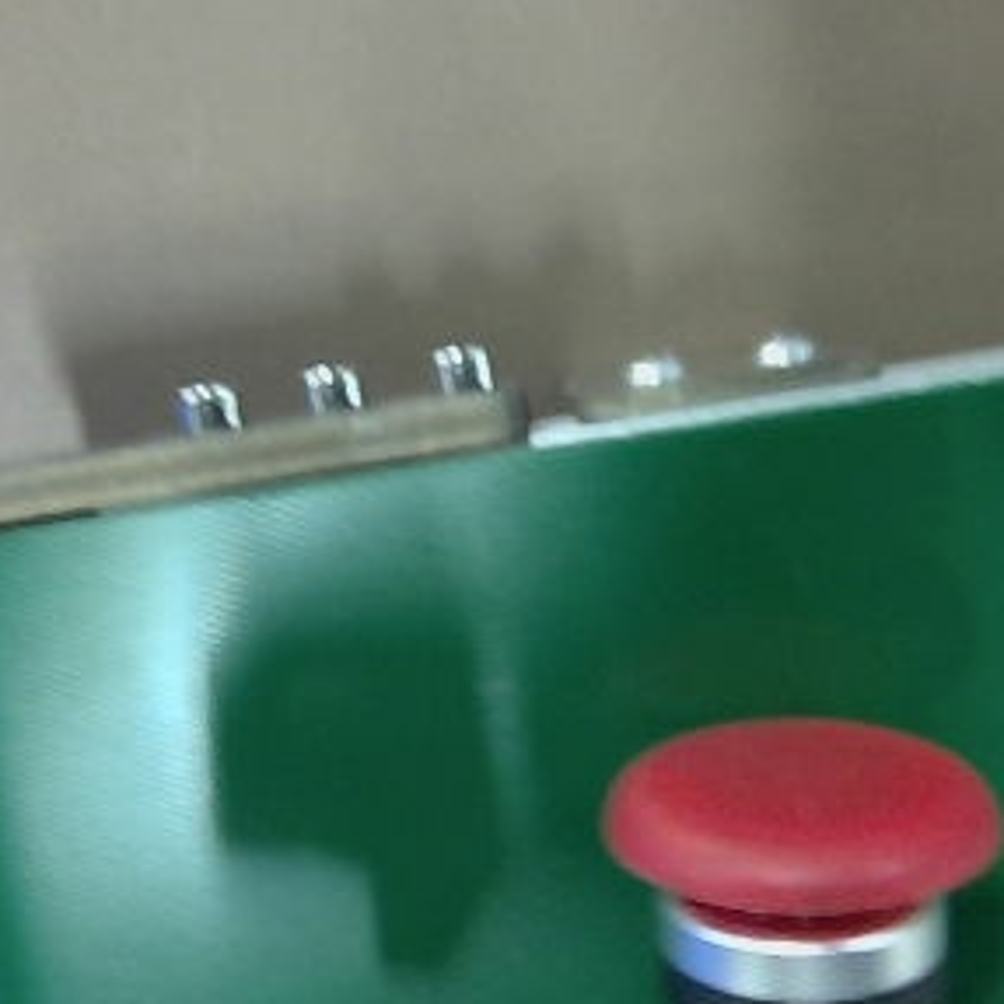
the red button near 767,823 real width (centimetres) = 2
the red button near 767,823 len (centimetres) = 4
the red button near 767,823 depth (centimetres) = 18
